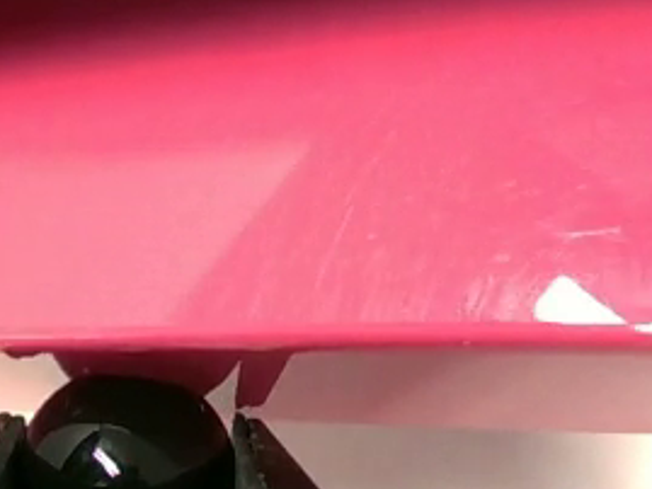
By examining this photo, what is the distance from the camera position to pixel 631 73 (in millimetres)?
153

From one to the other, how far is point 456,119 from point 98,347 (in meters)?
0.071

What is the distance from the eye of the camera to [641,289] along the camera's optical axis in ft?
0.477

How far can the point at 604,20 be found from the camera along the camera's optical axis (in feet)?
0.510

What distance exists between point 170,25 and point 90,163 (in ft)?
0.096

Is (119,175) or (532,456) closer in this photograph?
(119,175)

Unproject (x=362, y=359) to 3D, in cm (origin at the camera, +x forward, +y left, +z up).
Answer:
(11.8, -0.4, -1.4)

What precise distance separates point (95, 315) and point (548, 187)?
7.9 centimetres

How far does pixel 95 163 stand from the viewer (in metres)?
0.176

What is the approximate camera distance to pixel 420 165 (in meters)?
0.160

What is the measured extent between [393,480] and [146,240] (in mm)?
127

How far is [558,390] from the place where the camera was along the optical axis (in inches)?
4.95

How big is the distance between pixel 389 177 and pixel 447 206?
11 millimetres

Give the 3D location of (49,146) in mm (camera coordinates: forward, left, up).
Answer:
(179, 53, 19)

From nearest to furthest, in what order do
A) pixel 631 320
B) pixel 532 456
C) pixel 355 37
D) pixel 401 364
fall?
pixel 401 364
pixel 631 320
pixel 355 37
pixel 532 456

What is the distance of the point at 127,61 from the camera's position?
0.178 metres

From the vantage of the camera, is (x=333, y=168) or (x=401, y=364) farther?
(x=333, y=168)

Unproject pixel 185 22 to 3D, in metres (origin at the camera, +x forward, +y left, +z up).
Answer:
(0.176, 0.026, 0.040)

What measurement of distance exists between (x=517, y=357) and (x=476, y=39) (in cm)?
6.7

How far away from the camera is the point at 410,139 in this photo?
161 mm

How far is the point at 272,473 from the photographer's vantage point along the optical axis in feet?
0.373

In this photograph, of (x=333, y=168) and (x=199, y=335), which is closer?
(x=199, y=335)

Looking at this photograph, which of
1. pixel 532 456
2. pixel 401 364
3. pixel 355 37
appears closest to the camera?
pixel 401 364
